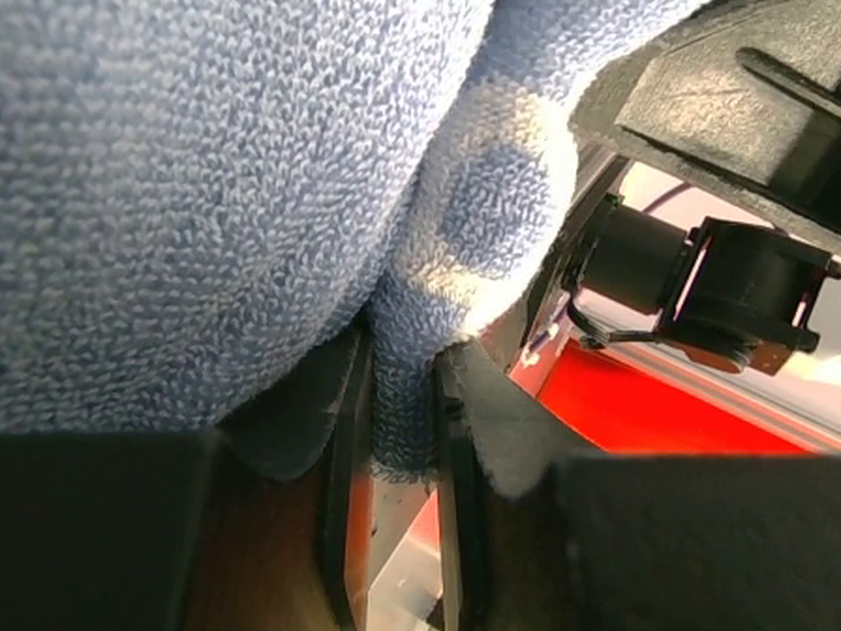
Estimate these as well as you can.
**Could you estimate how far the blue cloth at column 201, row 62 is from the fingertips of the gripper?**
3.6 inches

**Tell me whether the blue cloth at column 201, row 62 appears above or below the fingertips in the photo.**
above

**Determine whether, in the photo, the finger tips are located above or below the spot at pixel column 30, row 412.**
above

